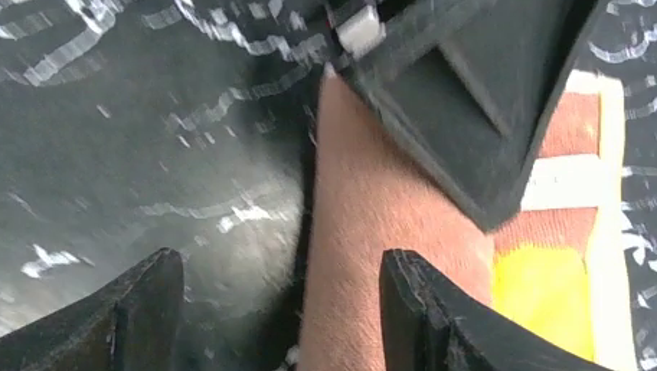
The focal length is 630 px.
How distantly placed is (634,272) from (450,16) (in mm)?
163

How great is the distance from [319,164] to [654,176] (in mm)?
145

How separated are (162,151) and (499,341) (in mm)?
159

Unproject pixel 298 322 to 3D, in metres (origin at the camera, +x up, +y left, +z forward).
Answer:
(-0.049, 0.011, 0.220)

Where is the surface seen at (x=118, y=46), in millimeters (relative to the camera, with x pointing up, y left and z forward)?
(49, 75, 221)

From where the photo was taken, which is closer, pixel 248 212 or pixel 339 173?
pixel 339 173

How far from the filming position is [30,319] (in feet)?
0.663

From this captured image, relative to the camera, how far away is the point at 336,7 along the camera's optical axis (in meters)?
0.132

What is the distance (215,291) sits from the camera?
216mm

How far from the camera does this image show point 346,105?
0.672ft

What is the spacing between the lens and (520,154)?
0.592 ft

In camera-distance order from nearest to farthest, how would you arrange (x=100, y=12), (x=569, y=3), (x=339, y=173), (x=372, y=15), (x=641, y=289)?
(x=372, y=15), (x=569, y=3), (x=339, y=173), (x=100, y=12), (x=641, y=289)

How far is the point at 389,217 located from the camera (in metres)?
0.189

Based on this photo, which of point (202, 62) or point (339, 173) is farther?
point (202, 62)

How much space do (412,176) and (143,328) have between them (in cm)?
10.3

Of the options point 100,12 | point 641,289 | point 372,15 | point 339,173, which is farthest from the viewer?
point 641,289

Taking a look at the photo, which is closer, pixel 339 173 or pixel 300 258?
pixel 339 173

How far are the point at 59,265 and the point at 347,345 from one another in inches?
3.94

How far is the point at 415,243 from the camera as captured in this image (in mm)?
187

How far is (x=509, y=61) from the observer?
16.0 cm

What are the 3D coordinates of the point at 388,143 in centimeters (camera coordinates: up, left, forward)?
(1.3, -1.8, 19.3)

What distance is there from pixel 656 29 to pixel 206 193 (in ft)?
0.664

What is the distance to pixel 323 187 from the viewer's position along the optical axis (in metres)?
0.207
